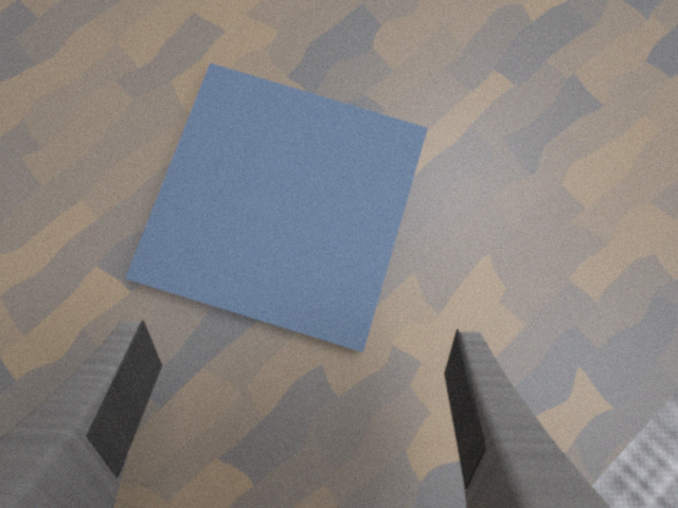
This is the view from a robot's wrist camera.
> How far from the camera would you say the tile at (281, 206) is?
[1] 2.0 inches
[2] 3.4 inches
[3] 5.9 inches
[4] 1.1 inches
[3]
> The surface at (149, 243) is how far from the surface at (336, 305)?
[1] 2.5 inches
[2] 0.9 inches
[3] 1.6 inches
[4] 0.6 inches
[1]
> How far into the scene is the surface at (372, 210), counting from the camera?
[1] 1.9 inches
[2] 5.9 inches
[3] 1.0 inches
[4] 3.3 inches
[2]
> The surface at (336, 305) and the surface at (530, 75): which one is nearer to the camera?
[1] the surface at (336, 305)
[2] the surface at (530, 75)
[1]
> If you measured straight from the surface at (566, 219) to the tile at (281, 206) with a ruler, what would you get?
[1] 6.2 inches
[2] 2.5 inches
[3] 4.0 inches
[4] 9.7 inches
[3]
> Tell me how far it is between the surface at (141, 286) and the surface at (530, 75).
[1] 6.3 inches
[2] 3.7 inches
[1]
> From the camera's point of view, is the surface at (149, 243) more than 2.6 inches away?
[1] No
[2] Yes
[2]
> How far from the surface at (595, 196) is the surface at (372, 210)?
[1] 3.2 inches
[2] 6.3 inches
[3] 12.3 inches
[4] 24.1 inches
[1]
